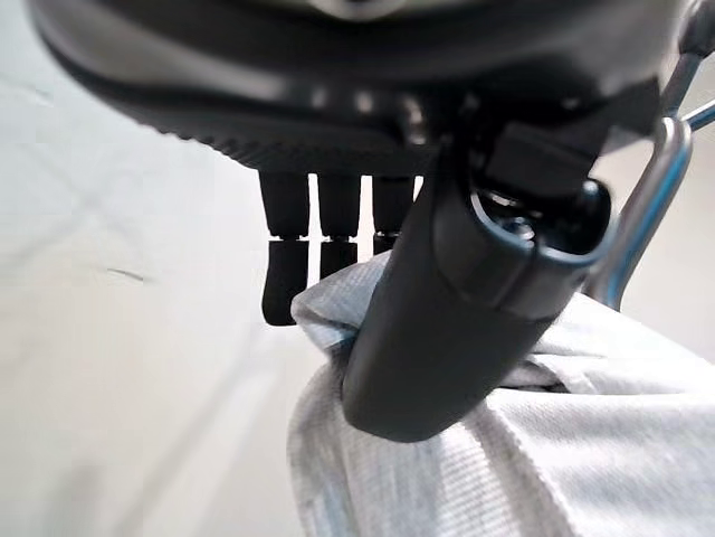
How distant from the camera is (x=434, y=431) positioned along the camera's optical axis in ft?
0.295

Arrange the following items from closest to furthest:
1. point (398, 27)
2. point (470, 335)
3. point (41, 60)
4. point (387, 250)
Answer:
point (398, 27) < point (470, 335) < point (387, 250) < point (41, 60)

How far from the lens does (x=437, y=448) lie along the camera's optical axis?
103 mm

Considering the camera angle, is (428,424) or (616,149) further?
(428,424)

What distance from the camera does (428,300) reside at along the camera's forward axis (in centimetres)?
6.4

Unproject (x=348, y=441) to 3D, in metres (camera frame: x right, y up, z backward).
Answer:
(-0.008, -0.051, -0.108)

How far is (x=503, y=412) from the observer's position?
0.104 m

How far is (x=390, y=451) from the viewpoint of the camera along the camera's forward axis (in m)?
0.104

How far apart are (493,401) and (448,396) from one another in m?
0.037

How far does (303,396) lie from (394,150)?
0.084 m

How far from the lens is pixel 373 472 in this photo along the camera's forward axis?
0.103 m

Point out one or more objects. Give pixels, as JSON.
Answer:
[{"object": "shirt", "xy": [469, 448]}]

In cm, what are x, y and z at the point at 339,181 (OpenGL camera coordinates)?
(-1.3, 3.7, -12.5)

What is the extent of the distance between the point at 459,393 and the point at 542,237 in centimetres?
4.0

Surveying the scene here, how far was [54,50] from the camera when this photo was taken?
49mm

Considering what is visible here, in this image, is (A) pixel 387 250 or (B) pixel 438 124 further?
(A) pixel 387 250

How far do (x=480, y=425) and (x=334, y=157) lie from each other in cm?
8.8

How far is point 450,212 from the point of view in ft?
0.180
